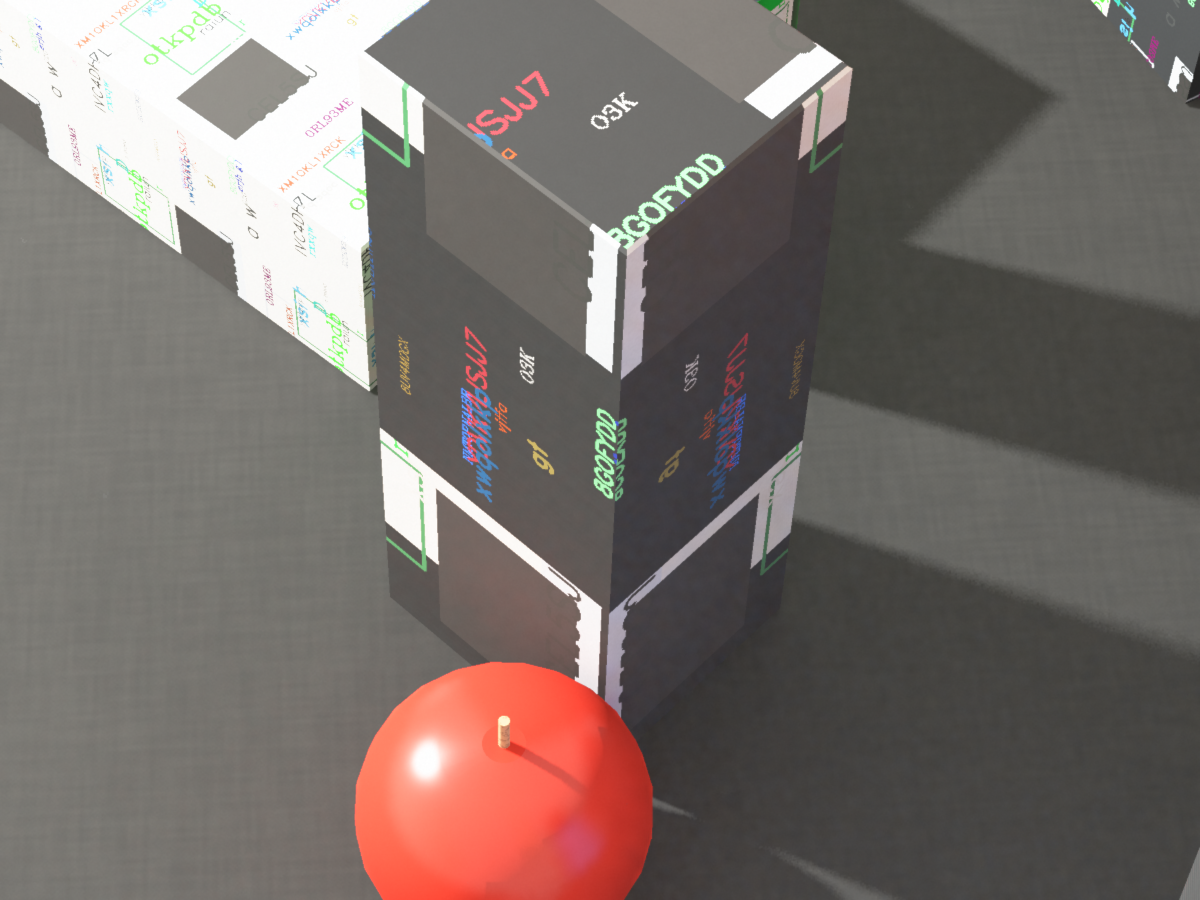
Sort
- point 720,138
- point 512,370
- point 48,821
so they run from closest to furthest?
1. point 720,138
2. point 512,370
3. point 48,821

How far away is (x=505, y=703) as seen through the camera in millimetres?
703

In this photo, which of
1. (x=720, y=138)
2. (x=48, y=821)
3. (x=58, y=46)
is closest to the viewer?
(x=720, y=138)

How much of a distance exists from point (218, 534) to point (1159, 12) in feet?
0.989

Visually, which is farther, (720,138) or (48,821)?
(48,821)

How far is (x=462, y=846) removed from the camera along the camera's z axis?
0.689m

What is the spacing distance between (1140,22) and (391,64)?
33.6cm

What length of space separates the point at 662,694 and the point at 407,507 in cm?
7.7

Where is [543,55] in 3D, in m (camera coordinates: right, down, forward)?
(-0.011, -0.078, 0.622)

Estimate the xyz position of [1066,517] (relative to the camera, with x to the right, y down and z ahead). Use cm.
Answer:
(12.0, 1.7, 80.8)

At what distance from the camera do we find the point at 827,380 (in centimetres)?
83.1

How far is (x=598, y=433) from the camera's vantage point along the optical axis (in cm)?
64.9

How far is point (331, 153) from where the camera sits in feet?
2.603

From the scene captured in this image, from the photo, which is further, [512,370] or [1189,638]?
[1189,638]

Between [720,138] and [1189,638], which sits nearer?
[720,138]

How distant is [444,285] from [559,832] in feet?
0.409

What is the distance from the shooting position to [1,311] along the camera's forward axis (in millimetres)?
838

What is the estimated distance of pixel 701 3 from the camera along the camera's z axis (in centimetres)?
63.1

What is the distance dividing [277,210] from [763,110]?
0.210 m

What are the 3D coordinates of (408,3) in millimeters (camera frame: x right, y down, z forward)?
(-50, -117, 823)

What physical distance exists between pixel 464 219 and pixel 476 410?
0.210 ft

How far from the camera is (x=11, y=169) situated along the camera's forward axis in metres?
0.865

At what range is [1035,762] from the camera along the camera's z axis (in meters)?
0.768
